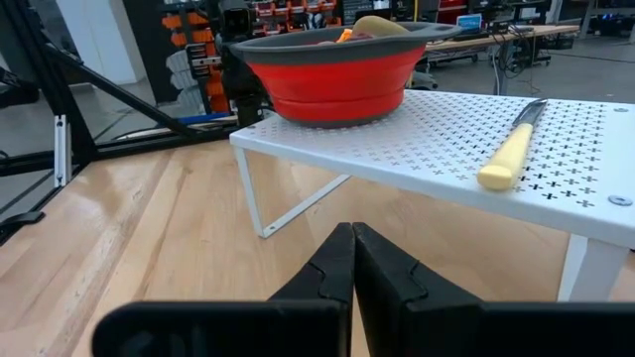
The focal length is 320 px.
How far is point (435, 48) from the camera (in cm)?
226.8
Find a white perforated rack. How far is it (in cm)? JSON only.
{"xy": [420, 152], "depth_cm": 25.0}
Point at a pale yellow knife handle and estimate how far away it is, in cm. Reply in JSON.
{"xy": [499, 174], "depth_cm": 17.8}
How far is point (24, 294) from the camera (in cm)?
35.1
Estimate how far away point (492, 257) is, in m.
0.330
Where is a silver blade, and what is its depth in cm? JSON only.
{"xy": [530, 112], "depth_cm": 29.3}
